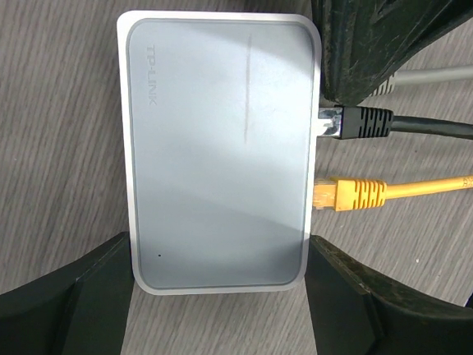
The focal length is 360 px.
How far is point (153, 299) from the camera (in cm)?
16.5
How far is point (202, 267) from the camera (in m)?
0.139
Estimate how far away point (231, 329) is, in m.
0.178
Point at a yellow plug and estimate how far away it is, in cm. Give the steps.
Location: (343, 193)
Edge pixels: (349, 209), (350, 178)
Apparent size = sqrt((350 - 349)**2 + (209 - 178)**2) = 31 px
Real size ~ 1.2 cm
Distance from the camera = focal length * real size / apparent size = 360 * 1.2 / 31 = 13.9 cm
